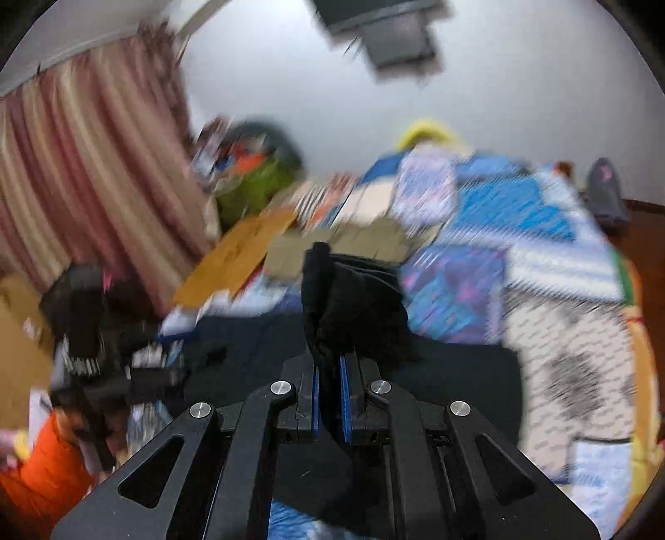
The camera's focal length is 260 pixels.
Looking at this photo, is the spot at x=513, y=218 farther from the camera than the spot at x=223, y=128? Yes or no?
no
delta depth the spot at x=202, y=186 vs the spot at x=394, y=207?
around 107.0 centimetres
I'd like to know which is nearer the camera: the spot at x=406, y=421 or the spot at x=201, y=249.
the spot at x=406, y=421
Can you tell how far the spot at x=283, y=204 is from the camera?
around 114.8 centimetres
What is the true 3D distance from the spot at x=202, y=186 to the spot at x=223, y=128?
around 51.4 centimetres
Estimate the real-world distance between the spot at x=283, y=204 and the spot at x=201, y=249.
around 88.3 centimetres
